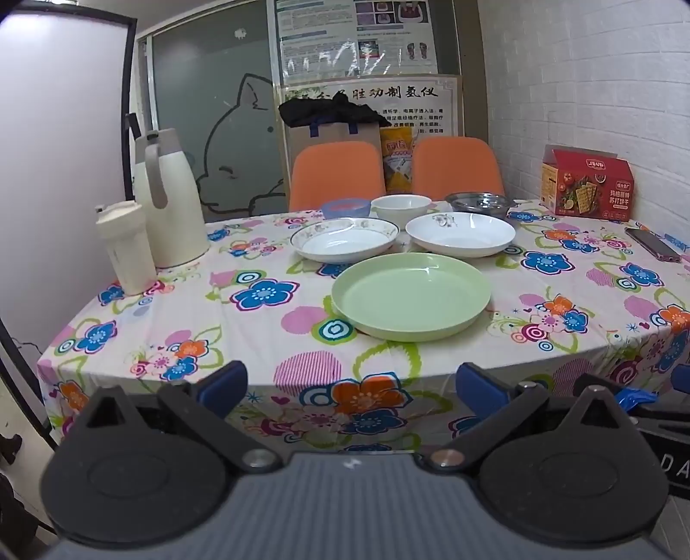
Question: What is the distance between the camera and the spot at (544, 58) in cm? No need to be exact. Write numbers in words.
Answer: seventy-seven centimetres

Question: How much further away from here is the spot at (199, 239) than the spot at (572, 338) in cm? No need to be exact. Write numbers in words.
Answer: twenty-nine centimetres

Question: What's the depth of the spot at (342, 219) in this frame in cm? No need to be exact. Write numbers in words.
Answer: fifty-eight centimetres

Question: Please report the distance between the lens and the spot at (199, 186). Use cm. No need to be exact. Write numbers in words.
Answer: one hundred sixty-five centimetres

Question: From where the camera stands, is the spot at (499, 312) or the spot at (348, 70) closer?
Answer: the spot at (499, 312)

